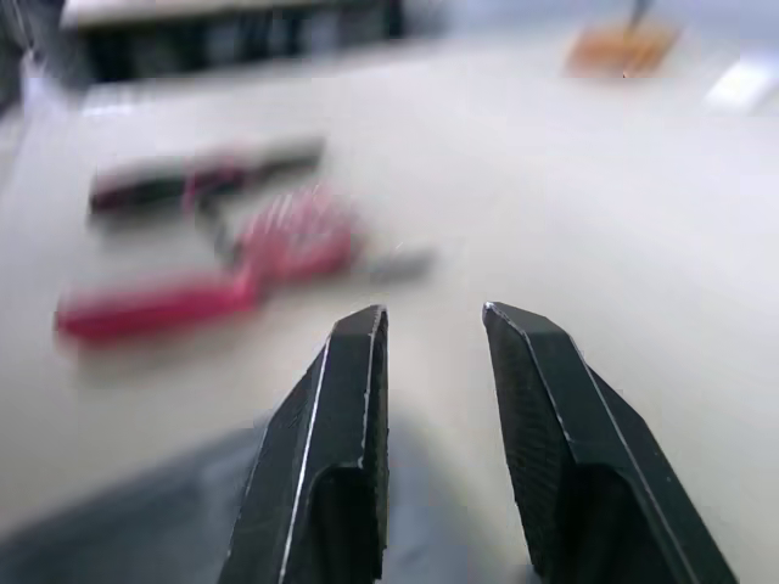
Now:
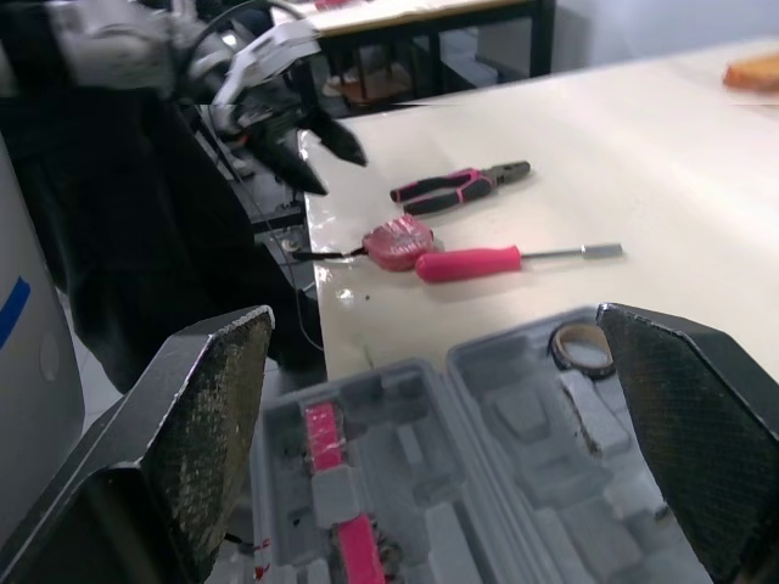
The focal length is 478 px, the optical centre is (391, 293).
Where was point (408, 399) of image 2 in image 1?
out of view
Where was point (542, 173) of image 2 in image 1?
[339, 157]
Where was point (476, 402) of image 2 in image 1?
out of view
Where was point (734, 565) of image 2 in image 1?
on the gripper
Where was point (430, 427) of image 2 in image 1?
out of view
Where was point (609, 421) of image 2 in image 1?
out of view
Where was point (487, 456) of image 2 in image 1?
out of view
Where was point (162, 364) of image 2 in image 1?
on the gripper
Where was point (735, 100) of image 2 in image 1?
[583, 75]
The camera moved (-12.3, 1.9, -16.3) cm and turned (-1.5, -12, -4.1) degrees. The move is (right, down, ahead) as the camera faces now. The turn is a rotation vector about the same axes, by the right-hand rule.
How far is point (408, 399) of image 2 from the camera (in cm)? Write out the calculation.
Same point in image 1: out of view, so can't triangulate
Depth ≈ 29.6 cm
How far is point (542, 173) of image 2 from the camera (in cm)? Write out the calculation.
Same point in image 1: (339, 157)
Lens distortion: small
Without the rotation = (339, 157) rotated by (1.5, 12, 4.1) degrees = (450, 143)
Parallax in x = 450 − 542 = -92 px
Pixels from centre = 450 − 391 = 59 px
Depth = (focal length × move right − pixels from centre × move ahead) / parallax = (478 × (-12.3) − 59 × (-16.3)) / (-92) = (-5879.4 − (-961.7)) / (-92) = -4917.7 / (-92) = 53.5 cm
